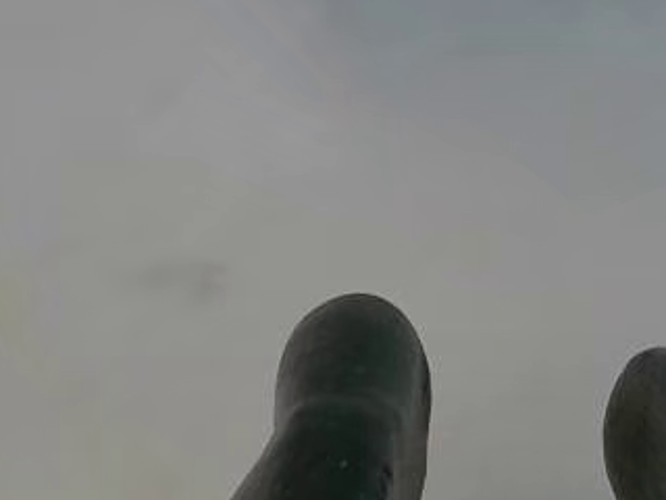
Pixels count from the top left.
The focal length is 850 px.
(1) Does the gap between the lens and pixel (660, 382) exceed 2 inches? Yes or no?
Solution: Yes.
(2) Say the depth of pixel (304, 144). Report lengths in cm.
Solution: 21.5 centimetres.
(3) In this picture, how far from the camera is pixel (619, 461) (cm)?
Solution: 9.6 centimetres.
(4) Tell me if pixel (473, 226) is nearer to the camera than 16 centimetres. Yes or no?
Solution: No.
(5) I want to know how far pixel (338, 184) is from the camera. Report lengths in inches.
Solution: 8.6 inches.
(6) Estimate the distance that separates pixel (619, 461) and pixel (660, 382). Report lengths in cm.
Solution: 1.5 centimetres.
